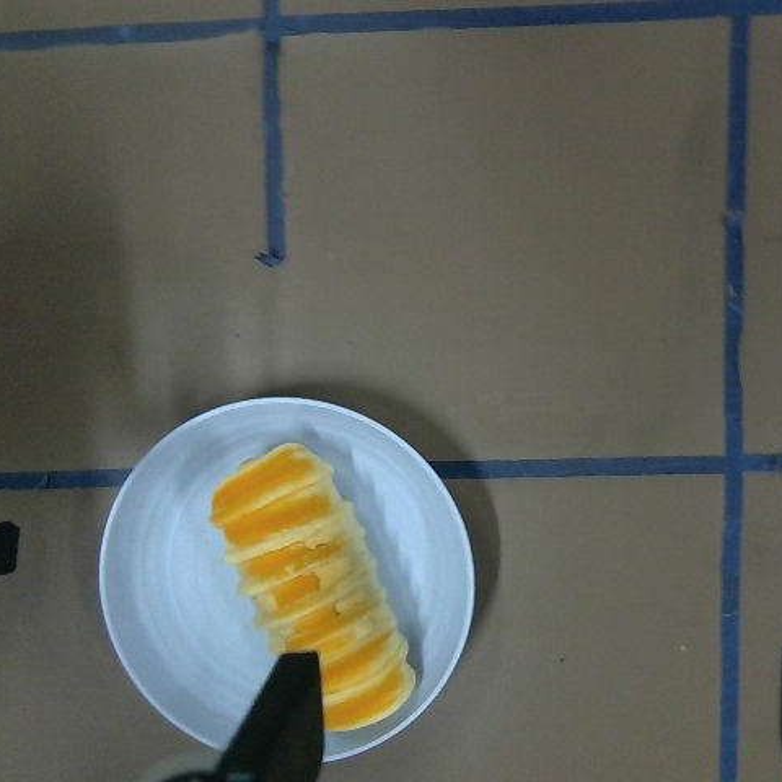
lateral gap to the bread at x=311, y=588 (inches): 4.0 to the left
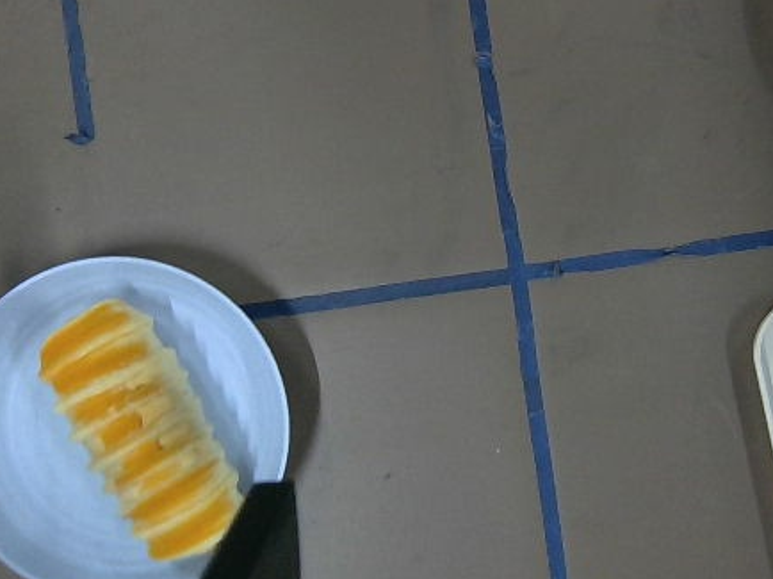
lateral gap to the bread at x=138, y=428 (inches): 7.9 to the left
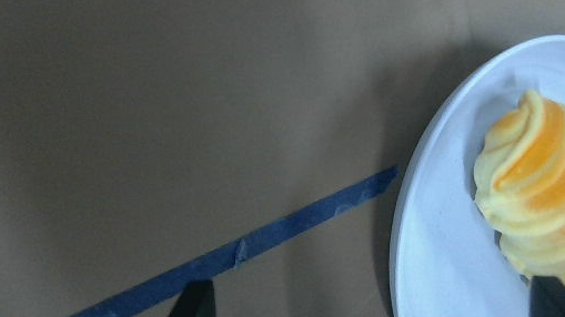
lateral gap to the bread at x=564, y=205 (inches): 3.6 to the right
